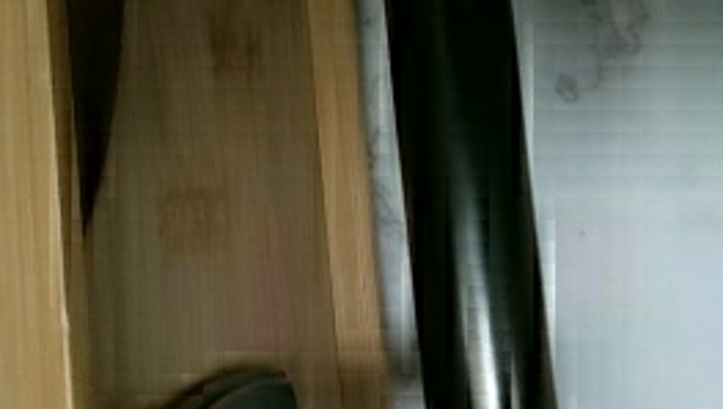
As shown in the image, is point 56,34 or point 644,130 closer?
point 56,34

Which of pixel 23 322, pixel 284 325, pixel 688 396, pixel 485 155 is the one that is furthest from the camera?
pixel 688 396

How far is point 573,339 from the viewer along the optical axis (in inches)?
8.47

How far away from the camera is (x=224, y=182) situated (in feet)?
0.53

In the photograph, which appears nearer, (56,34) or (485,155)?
(56,34)

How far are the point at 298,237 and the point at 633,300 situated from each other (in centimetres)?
8.5

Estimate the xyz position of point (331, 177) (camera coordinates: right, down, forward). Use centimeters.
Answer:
(-0.7, -0.7, 21.0)

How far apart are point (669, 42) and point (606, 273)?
0.196 feet

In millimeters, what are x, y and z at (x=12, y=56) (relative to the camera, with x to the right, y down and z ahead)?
(-45, -19, 111)

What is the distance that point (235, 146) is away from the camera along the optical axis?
0.17m

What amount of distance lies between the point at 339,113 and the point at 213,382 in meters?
0.08

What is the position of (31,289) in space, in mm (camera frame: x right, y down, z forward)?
(-41, 11, 110)

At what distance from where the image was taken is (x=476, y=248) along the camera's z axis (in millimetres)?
133

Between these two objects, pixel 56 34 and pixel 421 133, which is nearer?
pixel 56 34

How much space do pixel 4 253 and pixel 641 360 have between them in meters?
0.15

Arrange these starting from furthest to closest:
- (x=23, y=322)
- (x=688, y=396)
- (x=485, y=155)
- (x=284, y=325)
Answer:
(x=688, y=396) > (x=284, y=325) > (x=485, y=155) > (x=23, y=322)

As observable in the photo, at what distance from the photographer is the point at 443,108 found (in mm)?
134

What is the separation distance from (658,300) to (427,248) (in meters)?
0.10

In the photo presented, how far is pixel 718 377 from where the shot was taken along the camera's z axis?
203 mm

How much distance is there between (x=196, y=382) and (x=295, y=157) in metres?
0.06

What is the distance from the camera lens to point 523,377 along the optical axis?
132mm

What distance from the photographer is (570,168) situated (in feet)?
0.70

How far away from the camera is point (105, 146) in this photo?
5.07 inches
